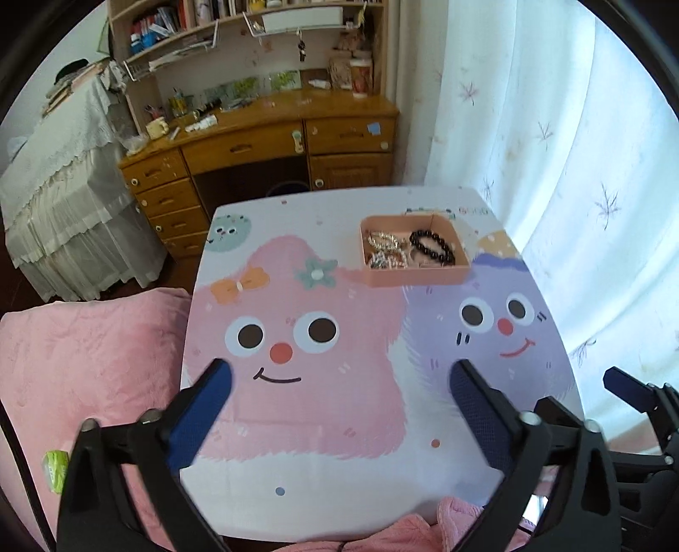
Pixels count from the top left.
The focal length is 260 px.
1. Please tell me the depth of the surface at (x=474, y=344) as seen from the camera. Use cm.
36.6
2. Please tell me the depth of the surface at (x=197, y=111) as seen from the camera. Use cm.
88.4
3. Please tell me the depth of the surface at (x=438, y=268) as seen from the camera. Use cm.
39.2
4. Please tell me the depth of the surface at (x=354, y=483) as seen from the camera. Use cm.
26.5
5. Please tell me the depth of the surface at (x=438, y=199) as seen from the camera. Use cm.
56.6
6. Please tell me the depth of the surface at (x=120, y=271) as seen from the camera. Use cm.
113.1
